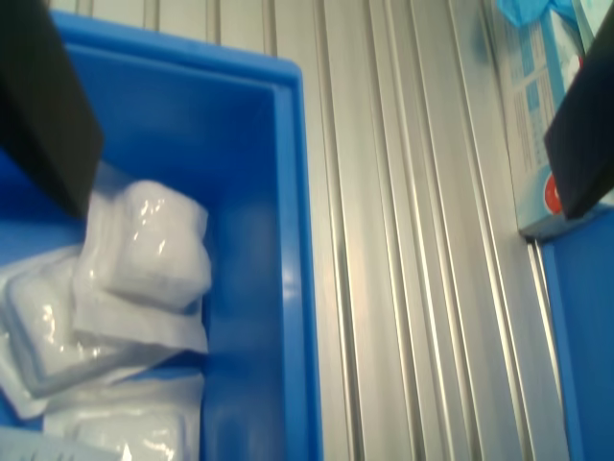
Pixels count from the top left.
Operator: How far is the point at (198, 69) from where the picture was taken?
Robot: It's about 9.0 inches away.
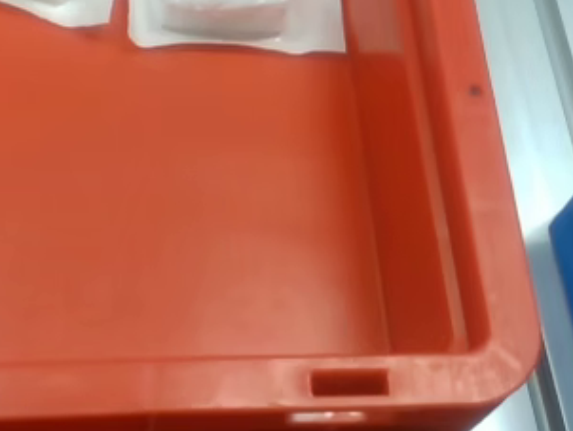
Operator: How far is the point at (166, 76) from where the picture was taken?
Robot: It's about 17.2 inches away.
